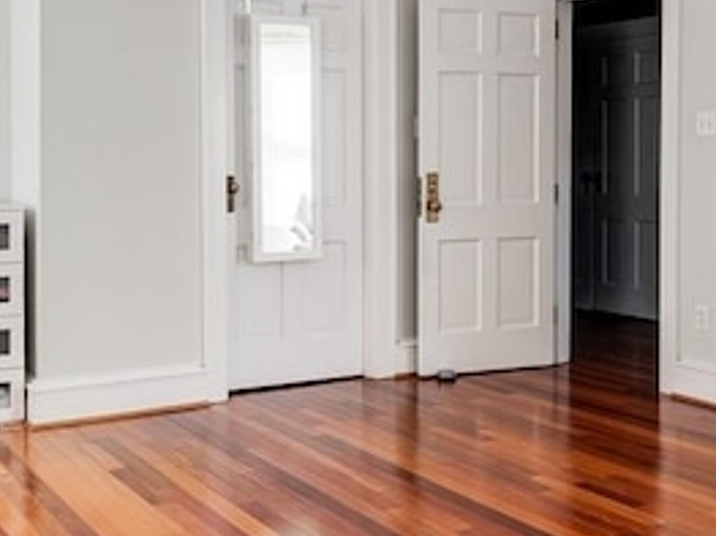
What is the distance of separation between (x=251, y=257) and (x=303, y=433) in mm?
1140

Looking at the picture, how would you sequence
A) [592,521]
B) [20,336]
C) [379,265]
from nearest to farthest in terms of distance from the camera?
[592,521]
[20,336]
[379,265]

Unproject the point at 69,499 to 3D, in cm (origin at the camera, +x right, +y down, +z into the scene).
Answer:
(-98, 78, 379)

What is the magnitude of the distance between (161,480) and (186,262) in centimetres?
139

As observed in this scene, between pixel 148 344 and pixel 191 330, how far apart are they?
21cm

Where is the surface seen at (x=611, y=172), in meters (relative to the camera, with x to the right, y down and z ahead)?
(1.95, -0.73, 8.20)

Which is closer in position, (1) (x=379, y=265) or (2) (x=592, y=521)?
(2) (x=592, y=521)

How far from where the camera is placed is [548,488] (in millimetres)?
3819

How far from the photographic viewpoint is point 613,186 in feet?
26.9

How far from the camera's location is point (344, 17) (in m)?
5.59

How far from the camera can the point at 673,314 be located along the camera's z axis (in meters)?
5.28

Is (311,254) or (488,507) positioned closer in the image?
(488,507)

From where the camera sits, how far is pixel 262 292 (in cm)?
550

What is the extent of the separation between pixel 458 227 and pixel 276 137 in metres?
1.08

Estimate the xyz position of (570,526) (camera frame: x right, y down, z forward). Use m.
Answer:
(0.67, 0.81, 3.42)

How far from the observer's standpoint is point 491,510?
359cm

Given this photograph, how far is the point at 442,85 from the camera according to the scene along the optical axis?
5608mm

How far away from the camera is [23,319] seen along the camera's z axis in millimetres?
4860

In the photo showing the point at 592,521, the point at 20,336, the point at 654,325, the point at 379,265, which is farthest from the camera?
the point at 654,325

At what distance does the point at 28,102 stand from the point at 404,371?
2.35 m

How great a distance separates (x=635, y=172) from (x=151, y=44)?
424cm

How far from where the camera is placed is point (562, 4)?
19.5ft

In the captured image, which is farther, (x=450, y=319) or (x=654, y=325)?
(x=654, y=325)
